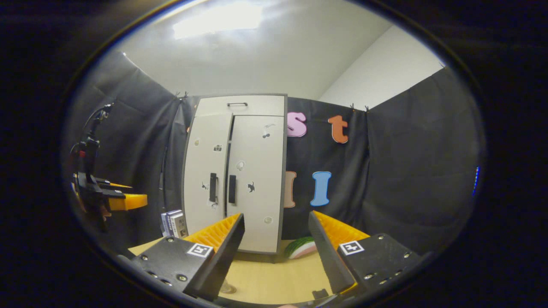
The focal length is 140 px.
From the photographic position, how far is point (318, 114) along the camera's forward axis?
1095mm

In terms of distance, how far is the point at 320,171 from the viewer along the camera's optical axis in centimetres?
100.9

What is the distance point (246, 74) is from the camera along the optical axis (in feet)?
6.75

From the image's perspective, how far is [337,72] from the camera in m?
1.84

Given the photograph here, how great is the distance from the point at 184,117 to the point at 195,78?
185.2 centimetres

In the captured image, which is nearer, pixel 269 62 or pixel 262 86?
pixel 269 62

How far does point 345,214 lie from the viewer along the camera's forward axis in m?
0.95

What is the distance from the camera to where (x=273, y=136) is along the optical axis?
64.2 cm

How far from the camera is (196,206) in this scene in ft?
1.81

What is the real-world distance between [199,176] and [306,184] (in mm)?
740

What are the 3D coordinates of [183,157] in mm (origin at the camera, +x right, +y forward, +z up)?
(-671, 842, -2)

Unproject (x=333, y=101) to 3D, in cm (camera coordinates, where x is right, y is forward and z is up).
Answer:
(104.2, 209.9, 112.8)

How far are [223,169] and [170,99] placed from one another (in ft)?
3.29

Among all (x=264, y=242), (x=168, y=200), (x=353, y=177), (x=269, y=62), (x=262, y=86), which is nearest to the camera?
(x=264, y=242)

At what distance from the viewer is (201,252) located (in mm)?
60

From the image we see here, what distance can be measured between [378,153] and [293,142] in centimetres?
74.9

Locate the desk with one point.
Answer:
(265, 278)

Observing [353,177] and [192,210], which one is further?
[353,177]
